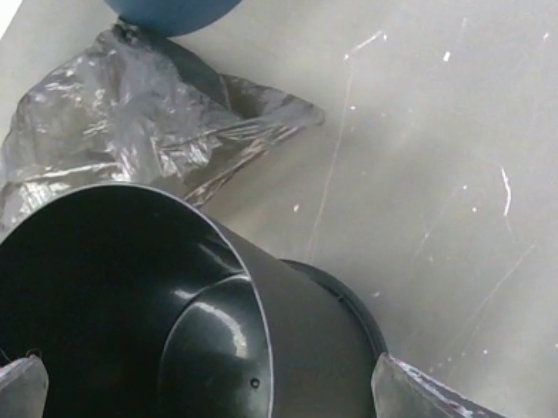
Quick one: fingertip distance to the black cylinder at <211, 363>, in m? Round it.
0.38 m
